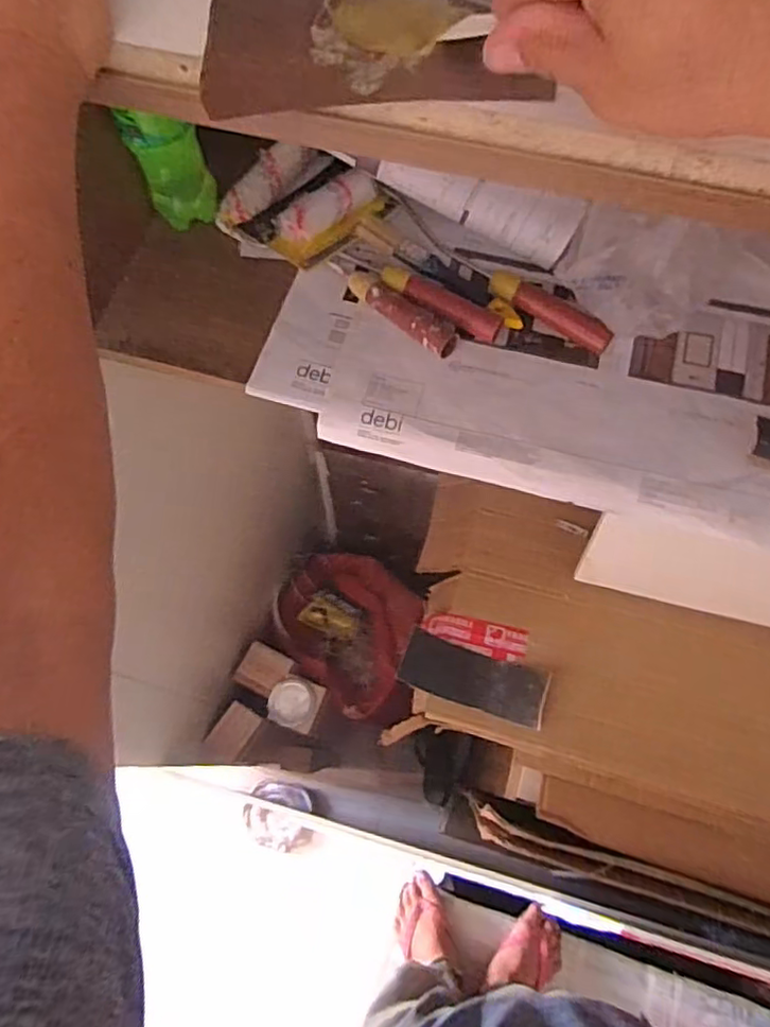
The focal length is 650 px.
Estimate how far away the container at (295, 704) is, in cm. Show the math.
Opposite edges: (292, 676), (292, 731)
True size ~ 12.0 cm
Size in the image = 731 - 676 = 55 px
Depth = focal length * true size / size in the image = 650 * 12.0 / 55 = 141.8 cm
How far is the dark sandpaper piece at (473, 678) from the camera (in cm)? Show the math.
Opposite edges: (404, 654), (545, 703)
True size ~ 24.2 cm
Size in the image = sqrt((545 - 404)**2 + (703 - 654)**2) = 149 px
Depth = focal length * true size / size in the image = 650 * 24.2 / 149 = 105.6 cm
